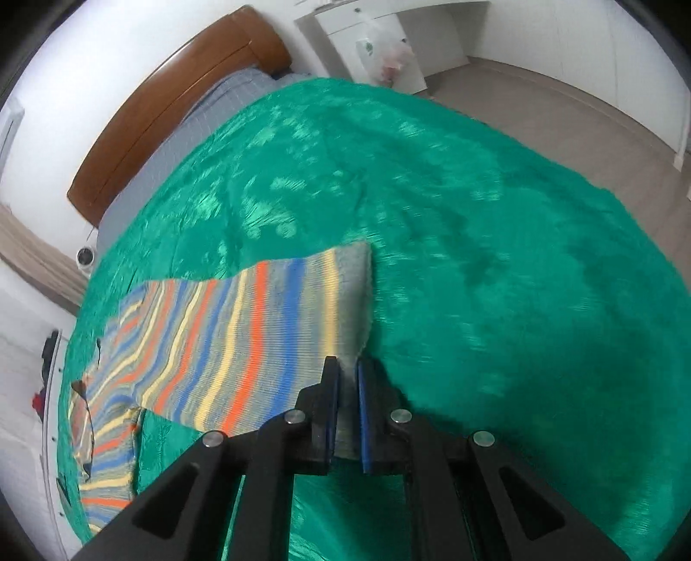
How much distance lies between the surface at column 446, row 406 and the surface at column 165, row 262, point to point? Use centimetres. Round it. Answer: About 36 centimetres, straight-line.
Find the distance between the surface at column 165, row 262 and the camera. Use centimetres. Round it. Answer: 30 centimetres from the camera.
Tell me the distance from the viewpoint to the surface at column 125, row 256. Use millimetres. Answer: Estimated at 528 millimetres.
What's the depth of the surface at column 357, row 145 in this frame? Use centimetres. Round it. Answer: It's about 20 centimetres away.
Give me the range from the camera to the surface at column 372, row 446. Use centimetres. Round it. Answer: Roughly 7 centimetres.
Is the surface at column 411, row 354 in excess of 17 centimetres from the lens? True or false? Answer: False.
